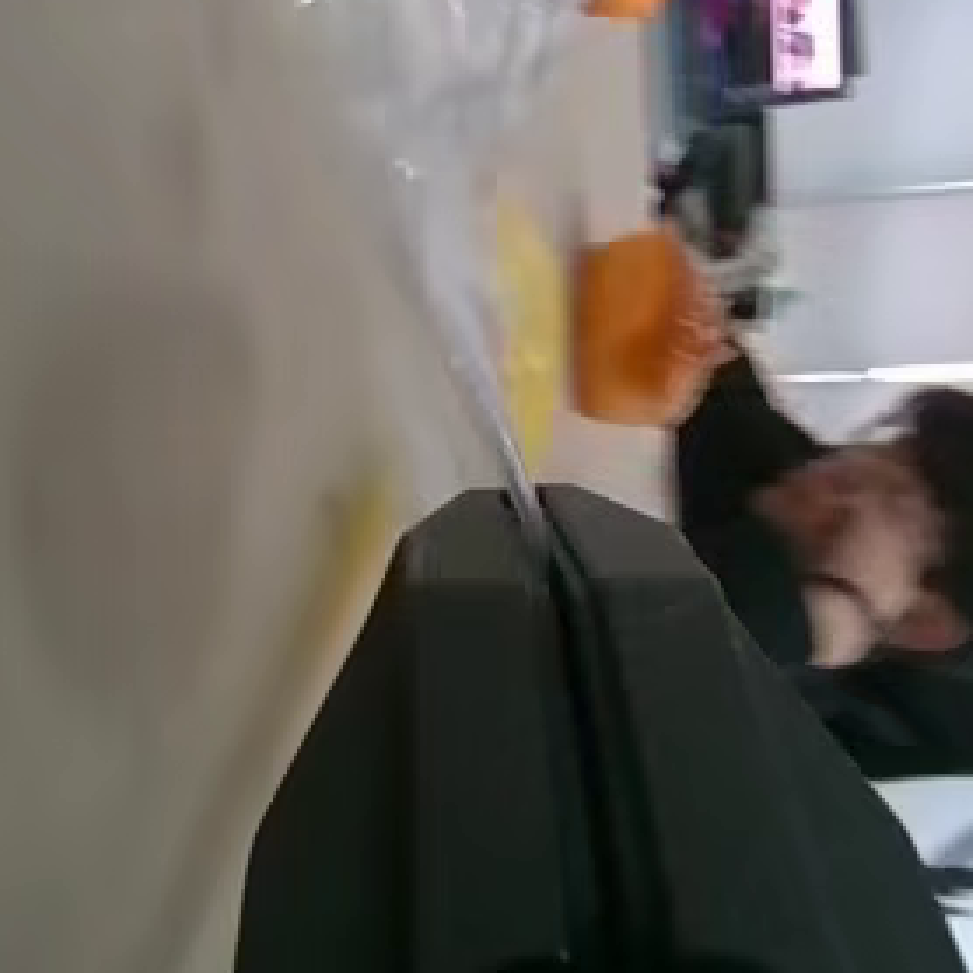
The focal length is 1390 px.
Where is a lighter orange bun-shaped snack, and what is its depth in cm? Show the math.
Location: (645, 323)
Opposite edges: (575, 327), (719, 327)
Size in the image = 719 − 575 = 144 px
Real size ≈ 4.8 cm
Distance = focal length × real size ÷ size in the image = 1390 × 4.8 ÷ 144 = 46.3 cm
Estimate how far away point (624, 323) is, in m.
0.455
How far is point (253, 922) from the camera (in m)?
0.064
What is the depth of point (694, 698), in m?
0.068
